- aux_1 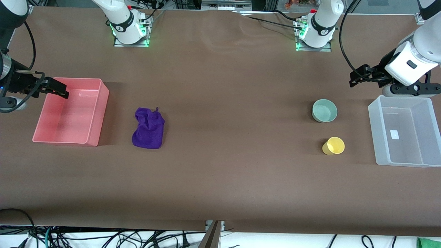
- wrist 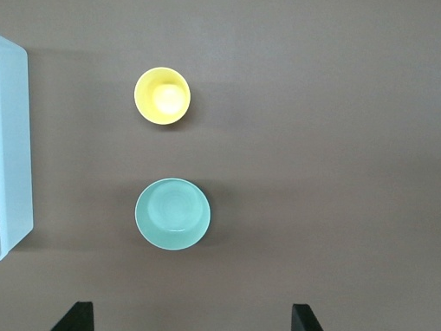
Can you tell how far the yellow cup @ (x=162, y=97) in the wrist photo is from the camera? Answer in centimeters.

The depth is 54.0cm.

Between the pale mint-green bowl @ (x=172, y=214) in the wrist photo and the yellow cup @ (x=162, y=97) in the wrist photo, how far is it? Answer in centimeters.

Straight line: 19.8cm.

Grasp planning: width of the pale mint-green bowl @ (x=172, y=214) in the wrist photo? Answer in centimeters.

12.6cm, roughly.

